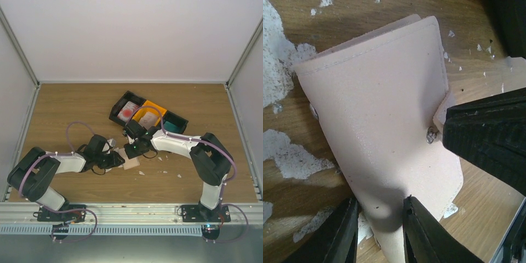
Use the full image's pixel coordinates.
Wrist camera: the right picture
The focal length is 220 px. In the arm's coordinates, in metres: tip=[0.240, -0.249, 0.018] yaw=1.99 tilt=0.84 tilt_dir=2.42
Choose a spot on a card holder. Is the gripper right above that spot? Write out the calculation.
Card holder: pixel (379, 99)
Where the gripper would land: (380, 210)
Offset right in the picture ≈ -0.008 m
Offset up in the picture ≈ 0.048 m
Picture right, in the arm's axes = (cos(yaw), sin(yaw)) = (cos(1.99), sin(1.99)) = (-0.407, 0.913)
Picture up, in the arm's axes = (-sin(yaw), cos(yaw)) = (-0.913, -0.407)
Move = offset right · picture right + offset up · picture up = -0.008 · (-0.407, 0.913) + 0.048 · (-0.913, -0.407) = (-0.041, -0.027) m
Target = tip + move = (0.240, -0.249) + (-0.041, -0.027) = (0.199, -0.276) m
Distance to move = √((-0.041)² + (-0.027)²) = 0.049 m
Lined up (within 0.02 m)? 0.049 ≥ 0.02, so no
